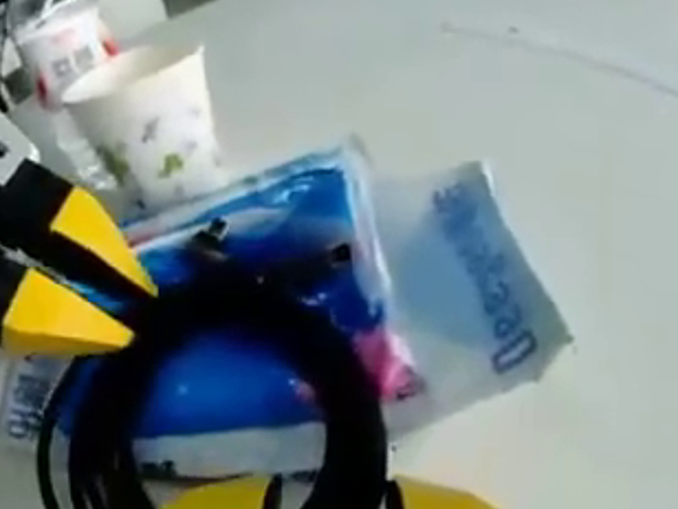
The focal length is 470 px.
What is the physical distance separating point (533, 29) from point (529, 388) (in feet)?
1.188

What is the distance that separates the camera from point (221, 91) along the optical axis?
0.350 metres

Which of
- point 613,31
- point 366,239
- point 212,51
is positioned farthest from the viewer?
point 212,51

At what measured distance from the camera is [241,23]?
50.4cm

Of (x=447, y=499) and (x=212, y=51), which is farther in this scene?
(x=212, y=51)

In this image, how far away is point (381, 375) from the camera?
0.429ft

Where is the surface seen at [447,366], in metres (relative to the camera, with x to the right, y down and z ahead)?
(0.033, 0.034, 0.135)

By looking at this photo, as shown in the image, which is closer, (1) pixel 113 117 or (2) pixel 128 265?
(2) pixel 128 265

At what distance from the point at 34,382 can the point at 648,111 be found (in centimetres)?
37.2

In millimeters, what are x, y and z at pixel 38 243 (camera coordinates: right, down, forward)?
(-102, -5, 135)

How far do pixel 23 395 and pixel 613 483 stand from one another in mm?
212

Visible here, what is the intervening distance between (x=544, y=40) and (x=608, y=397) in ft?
1.083

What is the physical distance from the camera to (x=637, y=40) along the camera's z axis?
1.127 ft

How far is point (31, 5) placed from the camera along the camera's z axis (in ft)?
0.613

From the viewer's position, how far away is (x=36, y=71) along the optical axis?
0.206 metres

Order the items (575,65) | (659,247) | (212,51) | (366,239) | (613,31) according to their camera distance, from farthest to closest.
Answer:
(212,51) > (613,31) > (575,65) > (659,247) > (366,239)

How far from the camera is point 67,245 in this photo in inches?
5.38

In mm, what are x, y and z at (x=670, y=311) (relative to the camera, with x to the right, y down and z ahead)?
(129, 21, 147)

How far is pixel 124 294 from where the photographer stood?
5.93 inches

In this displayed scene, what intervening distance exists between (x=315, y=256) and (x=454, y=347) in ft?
0.171

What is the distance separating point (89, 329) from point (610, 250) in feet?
0.654

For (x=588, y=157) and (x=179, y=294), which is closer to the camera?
(x=179, y=294)

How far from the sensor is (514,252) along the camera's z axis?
14.5 cm
